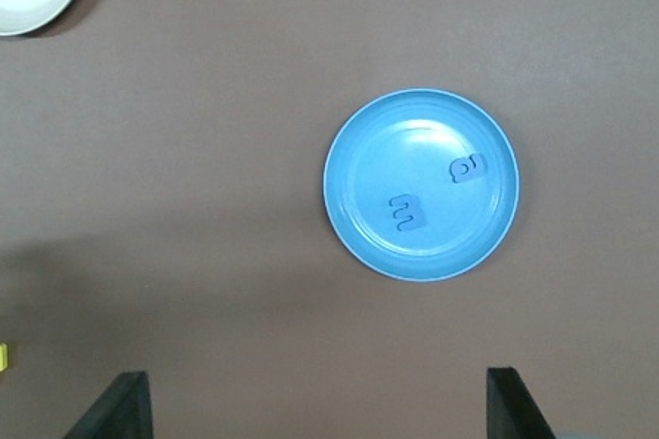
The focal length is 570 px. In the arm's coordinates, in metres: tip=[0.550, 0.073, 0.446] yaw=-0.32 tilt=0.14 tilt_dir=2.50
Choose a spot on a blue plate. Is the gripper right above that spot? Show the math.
Blue plate: at (421, 173)
Spot straight below the gripper: (399, 196)
Offset right in the picture ≈ 0.024 m
Offset up in the picture ≈ 0.024 m
Picture right, in the arm's axes = (cos(yaw), sin(yaw)) = (cos(-0.32), sin(-0.32)) = (0.949, -0.315)
Picture up, in the arm's axes = (-sin(yaw), cos(yaw)) = (0.315, 0.949)
Move = offset right × picture right + offset up × picture up = 0.024 × (0.949, -0.315) + 0.024 × (0.315, 0.949) = (0.030, 0.015) m
Goal = tip + move = (0.550, 0.073) + (0.030, 0.015) = (0.580, 0.088) m
Distance to move = √(0.030² + 0.015²) = 0.034 m
Lined up (within 0.02 m)? 0.034 ≥ 0.02, so no
